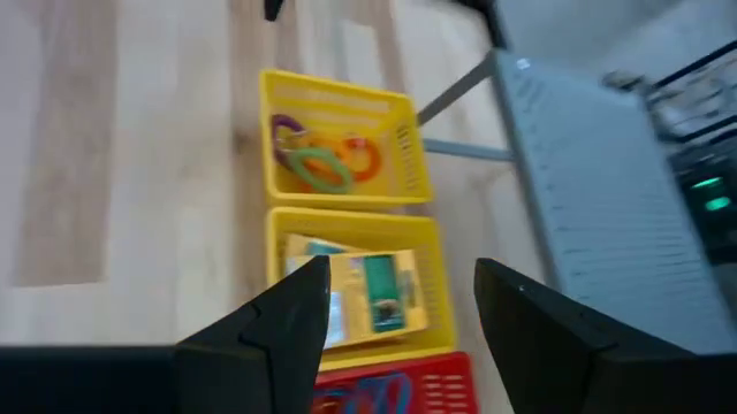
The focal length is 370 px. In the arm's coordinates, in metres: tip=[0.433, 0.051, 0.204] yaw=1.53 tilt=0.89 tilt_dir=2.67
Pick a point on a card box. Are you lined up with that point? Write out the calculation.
Card box: at (374, 296)
Where the gripper would land if it went straight down: (251, 334)
Gap right in the image ≈ 0.088 m
Gap up in the image ≈ 0.032 m
Image right, in the arm's axes = (cos(yaw), sin(yaw)) = (cos(1.53), sin(1.53)) = (0.041, 0.999)
Image up, in the arm's axes = (-sin(yaw), cos(yaw)) = (-0.999, 0.041)
Move = gap right × image right + gap up × image up = 0.088 × (0.041, 0.999) + 0.032 × (-0.999, 0.041) = (-0.028, 0.089) m
New position = tip + move = (0.433, 0.051) + (-0.028, 0.089) = (0.405, 0.140) m
Length of the move = √((-0.028)² + 0.089²) = 0.093 m
Lined up (within 0.02 m)? 0.093 ≥ 0.02, so no
